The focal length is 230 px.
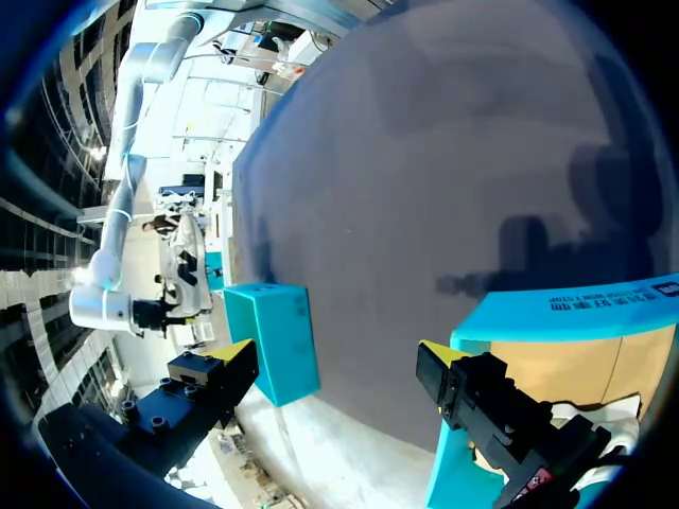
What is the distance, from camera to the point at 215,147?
3.486 meters

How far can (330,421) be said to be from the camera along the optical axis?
194.6 cm

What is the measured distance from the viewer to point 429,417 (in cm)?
30.3

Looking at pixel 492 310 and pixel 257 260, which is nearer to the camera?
pixel 492 310

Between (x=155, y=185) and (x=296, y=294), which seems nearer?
(x=296, y=294)

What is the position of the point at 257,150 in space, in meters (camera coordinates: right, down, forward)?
(-0.318, -0.433, 0.770)

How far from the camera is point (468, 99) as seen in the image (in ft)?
0.711

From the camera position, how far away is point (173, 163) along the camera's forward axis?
11.480ft

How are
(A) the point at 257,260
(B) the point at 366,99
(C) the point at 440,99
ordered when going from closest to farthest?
(C) the point at 440,99, (B) the point at 366,99, (A) the point at 257,260

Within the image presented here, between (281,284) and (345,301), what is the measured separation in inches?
10.96

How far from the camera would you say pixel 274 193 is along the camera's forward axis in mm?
660

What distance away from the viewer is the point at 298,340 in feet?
1.721

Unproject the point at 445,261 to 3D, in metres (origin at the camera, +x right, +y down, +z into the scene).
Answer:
(0.149, 0.002, 0.287)

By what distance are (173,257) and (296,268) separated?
1.136 ft

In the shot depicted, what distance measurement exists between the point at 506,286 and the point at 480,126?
0.700 ft

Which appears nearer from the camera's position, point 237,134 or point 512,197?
point 512,197

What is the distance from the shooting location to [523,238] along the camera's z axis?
199 mm

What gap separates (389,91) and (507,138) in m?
0.227

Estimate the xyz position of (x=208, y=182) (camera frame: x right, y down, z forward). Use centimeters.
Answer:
(-233.0, -138.4, 339.6)

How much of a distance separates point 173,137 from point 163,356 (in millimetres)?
6542

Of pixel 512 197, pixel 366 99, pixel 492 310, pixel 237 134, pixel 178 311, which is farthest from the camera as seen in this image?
pixel 237 134

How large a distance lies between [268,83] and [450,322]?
372.4 centimetres

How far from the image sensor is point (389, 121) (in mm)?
326
